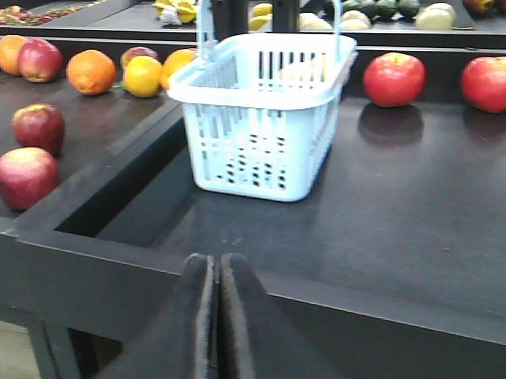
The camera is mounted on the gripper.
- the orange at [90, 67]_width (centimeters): 10
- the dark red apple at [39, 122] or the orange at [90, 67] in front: dark red apple
